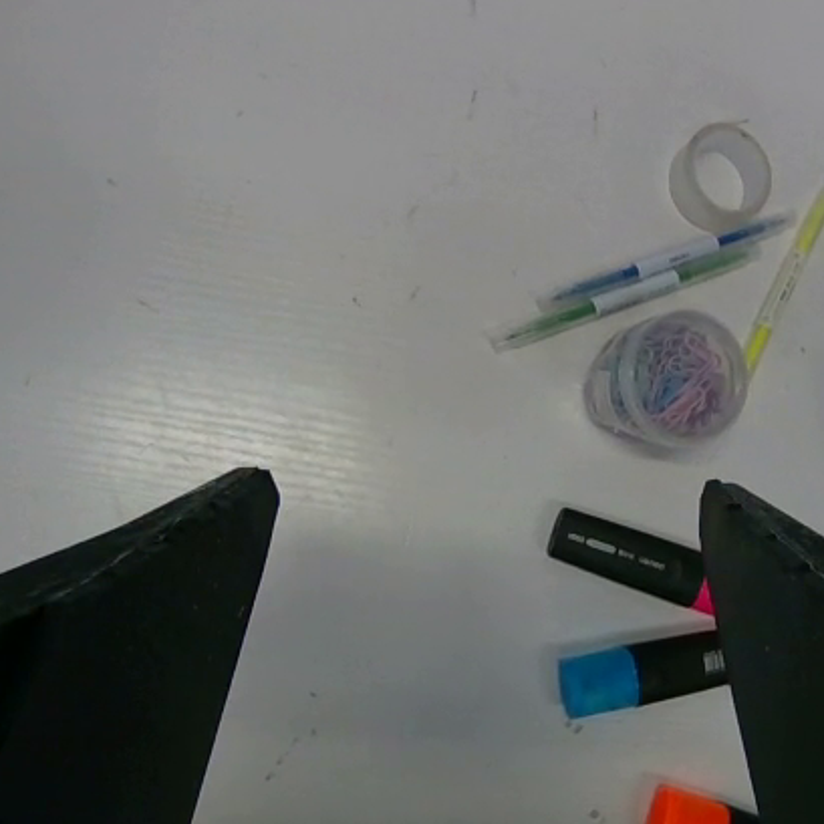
My fingers vs the green pen at (726, 260): how far apart, left to right?
A) left by 11.5 cm
B) right by 11.5 cm
B)
Looking down the gripper's axis, how far ahead of the tips is the yellow-green pen at (788, 275)?
A) 53.4 cm
B) 24.0 cm
C) 35.8 cm
B)
would 71 cm of forward travel leave the gripper short of the grey tape roll at (726, 140)
A) No
B) Yes
A)
Work out how far the blue pen at (671, 256) is from the camera's viewpoint.
A) 88.3 cm
B) 40.4 cm
C) 192.8 cm
D) 421.1 cm
B)
How far forward until the jaws are level with the pink highlighter at (655, 567)?
A) 5.1 cm
B) 9.3 cm
C) 17.0 cm
D) 2.8 cm
B)
